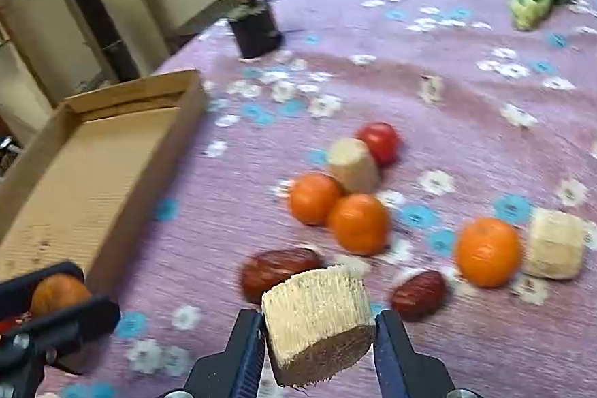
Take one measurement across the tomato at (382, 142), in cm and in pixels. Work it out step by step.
Physical size: about 3.3 cm
Edges: (367, 123), (397, 161)
Size in pixels = sqrt((397 - 367)^2 + (161 - 123)^2) = 48 px
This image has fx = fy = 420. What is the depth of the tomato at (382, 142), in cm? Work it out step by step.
Distance = focal length * physical size / size in pixels = 420 * 3.3 / 48 = 28.9 cm
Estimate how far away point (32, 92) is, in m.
1.715
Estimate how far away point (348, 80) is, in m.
0.373
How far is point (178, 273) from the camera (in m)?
0.271
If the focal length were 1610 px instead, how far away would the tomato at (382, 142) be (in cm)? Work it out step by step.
Distance = focal length * physical size / size in pixels = 1610 * 3.3 / 48 = 110.7 cm
